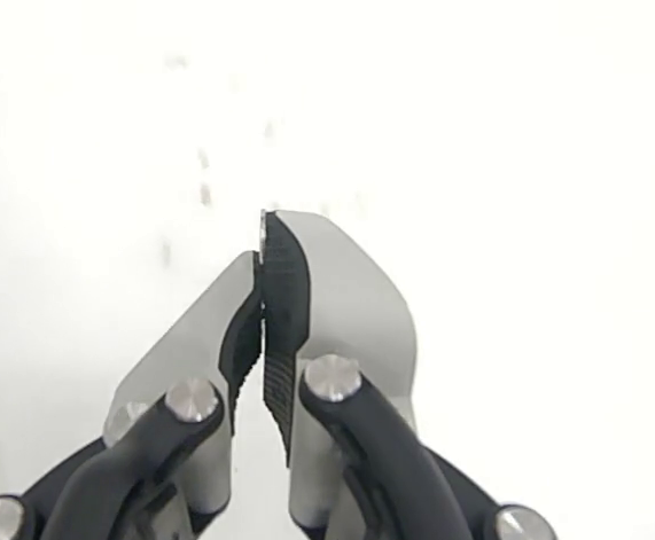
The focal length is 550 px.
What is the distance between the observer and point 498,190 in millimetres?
208

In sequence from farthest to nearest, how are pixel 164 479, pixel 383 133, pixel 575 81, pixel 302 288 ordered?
pixel 575 81 > pixel 383 133 > pixel 302 288 > pixel 164 479

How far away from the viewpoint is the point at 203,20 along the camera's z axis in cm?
18.6

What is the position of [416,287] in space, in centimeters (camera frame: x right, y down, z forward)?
(2.9, 0.5, 19.4)

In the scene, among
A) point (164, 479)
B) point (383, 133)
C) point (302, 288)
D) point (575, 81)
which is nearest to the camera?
point (164, 479)

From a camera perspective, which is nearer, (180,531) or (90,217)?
(180,531)

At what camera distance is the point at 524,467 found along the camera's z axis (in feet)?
0.644

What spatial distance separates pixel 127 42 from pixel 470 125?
126 millimetres

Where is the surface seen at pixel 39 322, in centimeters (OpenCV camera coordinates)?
(-8.8, 1.6, 15.9)

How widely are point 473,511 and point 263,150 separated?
0.444 ft

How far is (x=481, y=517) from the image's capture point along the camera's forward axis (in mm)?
79

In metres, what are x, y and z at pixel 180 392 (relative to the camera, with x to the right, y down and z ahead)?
(-0.023, 0.019, 0.086)

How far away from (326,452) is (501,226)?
14.2 cm

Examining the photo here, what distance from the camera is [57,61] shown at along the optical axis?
170 mm

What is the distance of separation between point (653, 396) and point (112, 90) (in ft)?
0.707

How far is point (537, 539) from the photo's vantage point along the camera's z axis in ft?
0.250

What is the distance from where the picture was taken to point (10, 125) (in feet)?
0.536

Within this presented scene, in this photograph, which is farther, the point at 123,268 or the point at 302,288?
the point at 123,268

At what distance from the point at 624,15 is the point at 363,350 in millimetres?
214

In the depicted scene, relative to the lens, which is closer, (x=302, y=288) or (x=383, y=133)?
(x=302, y=288)

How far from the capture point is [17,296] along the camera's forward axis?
15.8 cm

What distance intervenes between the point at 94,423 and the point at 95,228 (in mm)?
61

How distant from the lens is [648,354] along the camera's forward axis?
215mm
